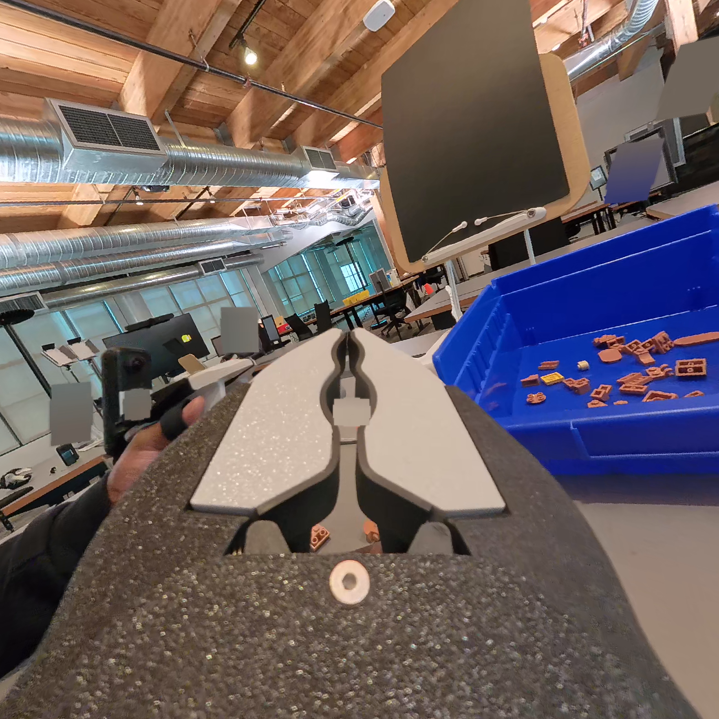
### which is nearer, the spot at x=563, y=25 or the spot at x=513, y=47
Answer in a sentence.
The spot at x=513, y=47 is nearer.

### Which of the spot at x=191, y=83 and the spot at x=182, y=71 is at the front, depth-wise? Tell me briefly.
Closer: the spot at x=182, y=71

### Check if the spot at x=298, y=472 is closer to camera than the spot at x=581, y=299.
Yes

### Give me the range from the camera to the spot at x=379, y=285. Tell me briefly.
About 4.55 m from the camera.

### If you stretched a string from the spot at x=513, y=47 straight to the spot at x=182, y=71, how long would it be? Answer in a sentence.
It comes to 3.20 m.

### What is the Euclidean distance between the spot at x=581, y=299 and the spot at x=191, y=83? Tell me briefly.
About 4.32 m apart.

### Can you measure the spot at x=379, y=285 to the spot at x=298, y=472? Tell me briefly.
About 4.61 m, straight-line.

